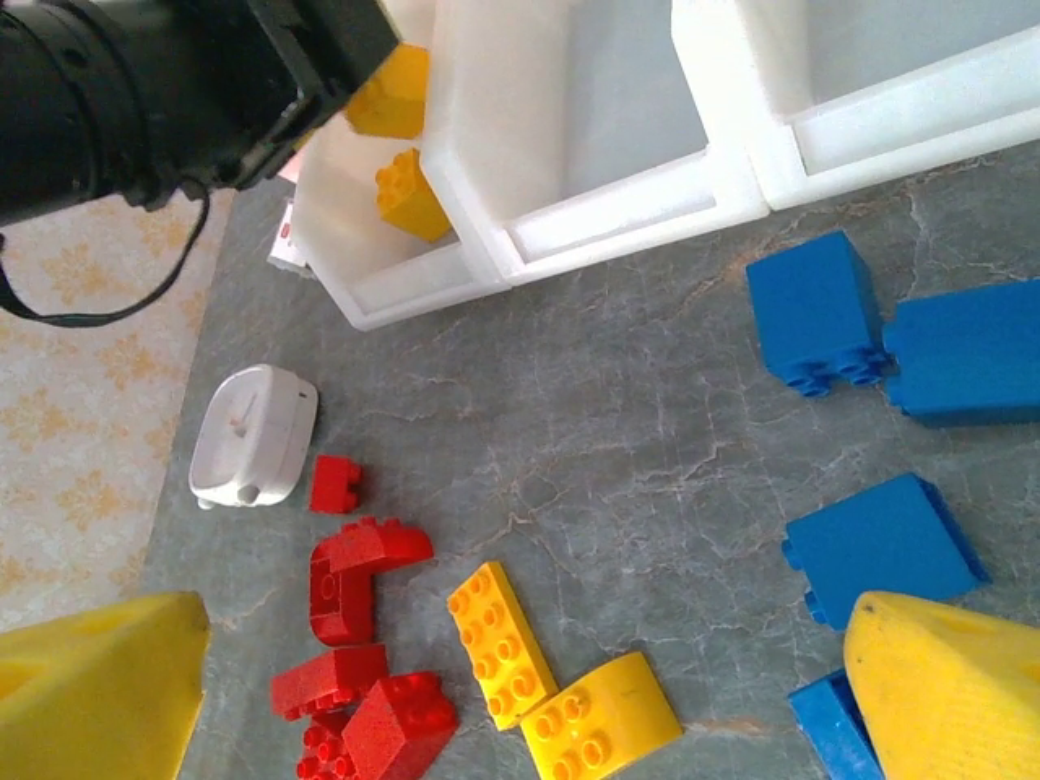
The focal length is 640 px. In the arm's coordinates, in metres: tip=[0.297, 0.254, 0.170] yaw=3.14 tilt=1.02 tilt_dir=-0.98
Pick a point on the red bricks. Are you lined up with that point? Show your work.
Red bricks: at (366, 569)
Where the gripper would land if it went straight down: (816, 611)
Gap right in the picture: about -0.229 m
Gap up in the picture: about 0.019 m
Picture right, in the arm's axes = (cos(yaw), sin(yaw)) = (cos(3.14), sin(3.14)) = (-1.000, 0.002)
Picture up, in the arm's axes = (-sin(yaw), cos(yaw)) = (-0.002, -1.000)
Move = gap right * picture right + gap up * picture up = -0.229 * (-1.000, 0.002) + 0.019 * (-0.002, -1.000) = (0.229, -0.019) m
Target = tip + move = (0.297, 0.254) + (0.229, -0.019) = (0.526, 0.235) m
Distance to move = sqrt(0.229^2 + (-0.019)^2) = 0.230 m
Lined up (within 0.02 m)? 0.230 >= 0.02, so no
